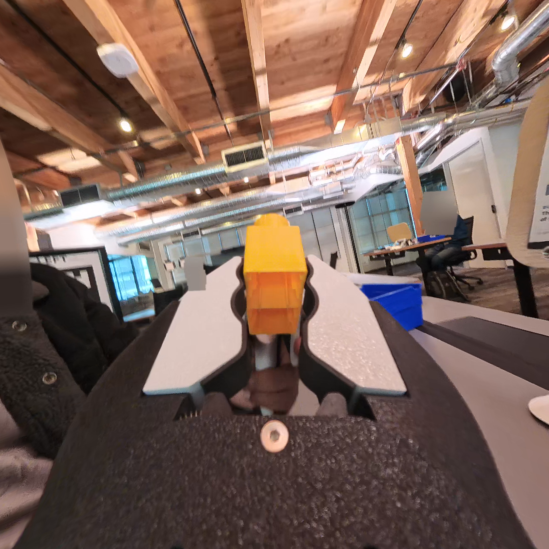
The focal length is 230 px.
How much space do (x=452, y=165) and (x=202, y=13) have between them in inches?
209.20

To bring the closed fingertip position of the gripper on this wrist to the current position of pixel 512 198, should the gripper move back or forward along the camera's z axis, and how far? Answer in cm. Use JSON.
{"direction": "forward", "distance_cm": 16.1}

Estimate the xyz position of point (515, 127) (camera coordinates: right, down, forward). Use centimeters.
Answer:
(410.2, -249.2, 391.8)

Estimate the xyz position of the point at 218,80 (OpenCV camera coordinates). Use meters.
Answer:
(-0.709, -2.476, 2.935)

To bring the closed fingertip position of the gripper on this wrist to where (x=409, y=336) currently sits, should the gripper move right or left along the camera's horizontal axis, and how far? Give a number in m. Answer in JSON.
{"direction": "right", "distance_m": 0.046}

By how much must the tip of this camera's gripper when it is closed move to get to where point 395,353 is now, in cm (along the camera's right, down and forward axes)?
(3.8, 3.3, -7.2)

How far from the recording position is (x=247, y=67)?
2.86 metres

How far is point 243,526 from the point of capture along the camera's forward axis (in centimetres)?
3.8

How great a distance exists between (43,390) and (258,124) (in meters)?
4.57

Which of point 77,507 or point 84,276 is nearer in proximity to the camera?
point 77,507

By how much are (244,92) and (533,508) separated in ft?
13.52

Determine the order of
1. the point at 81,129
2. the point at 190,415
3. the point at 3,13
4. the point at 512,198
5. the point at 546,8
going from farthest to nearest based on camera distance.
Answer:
the point at 81,129 → the point at 546,8 → the point at 3,13 → the point at 512,198 → the point at 190,415

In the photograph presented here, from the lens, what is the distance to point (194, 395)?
0.206 feet

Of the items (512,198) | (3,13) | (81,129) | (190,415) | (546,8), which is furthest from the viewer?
(81,129)

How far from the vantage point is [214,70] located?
2.79 metres

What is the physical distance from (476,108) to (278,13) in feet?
11.08

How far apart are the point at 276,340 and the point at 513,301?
11.465 ft

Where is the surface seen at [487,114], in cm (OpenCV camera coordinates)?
(323.5, -242.7, 350.0)

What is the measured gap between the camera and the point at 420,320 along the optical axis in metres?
0.56

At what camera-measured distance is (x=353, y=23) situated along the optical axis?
2631 millimetres

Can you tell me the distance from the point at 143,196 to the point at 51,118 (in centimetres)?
137.2

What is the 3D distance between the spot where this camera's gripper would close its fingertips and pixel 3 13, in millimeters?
3547

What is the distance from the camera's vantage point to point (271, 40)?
2.60m

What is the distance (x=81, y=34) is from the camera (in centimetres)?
213.3

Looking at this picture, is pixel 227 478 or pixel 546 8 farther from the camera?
pixel 546 8

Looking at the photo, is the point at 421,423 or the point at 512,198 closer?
the point at 421,423

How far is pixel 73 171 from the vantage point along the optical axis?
3931 mm
